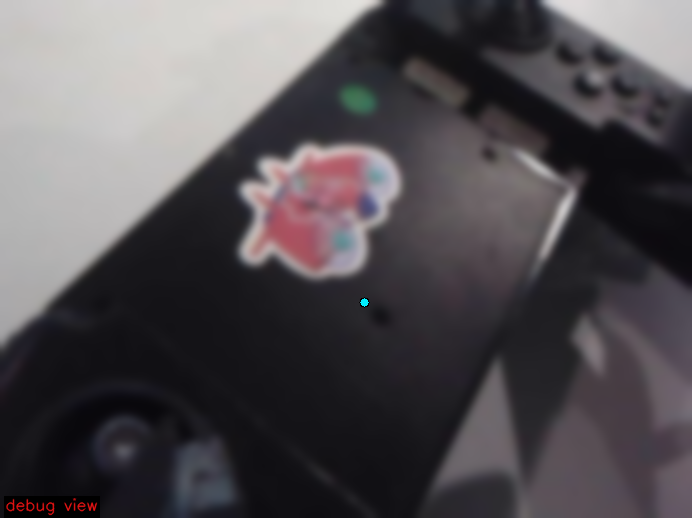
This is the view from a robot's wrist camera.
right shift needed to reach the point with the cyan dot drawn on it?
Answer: Yep
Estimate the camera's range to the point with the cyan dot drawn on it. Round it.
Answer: About 0.16 m
